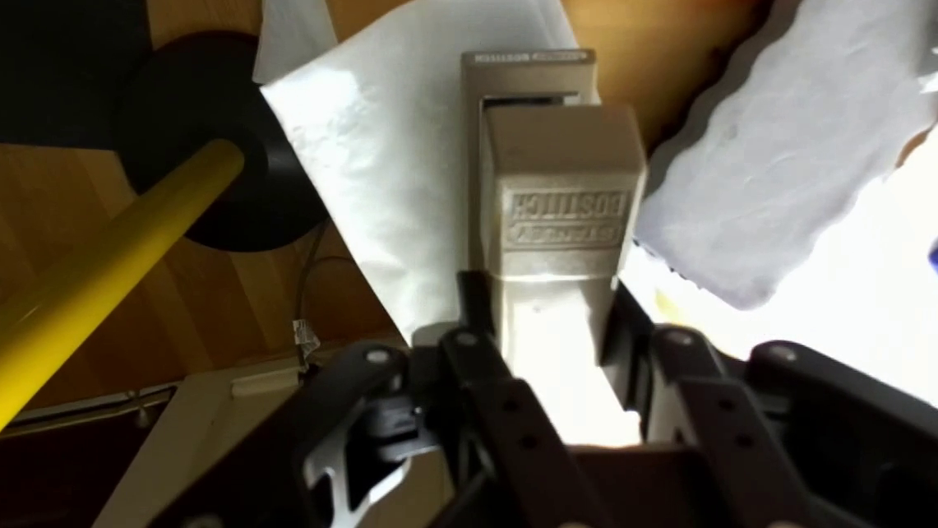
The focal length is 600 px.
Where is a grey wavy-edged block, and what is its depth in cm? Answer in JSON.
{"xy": [806, 118], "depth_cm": 16.5}
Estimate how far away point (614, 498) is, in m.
0.086
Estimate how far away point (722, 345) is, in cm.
22.4
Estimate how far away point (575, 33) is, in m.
0.177
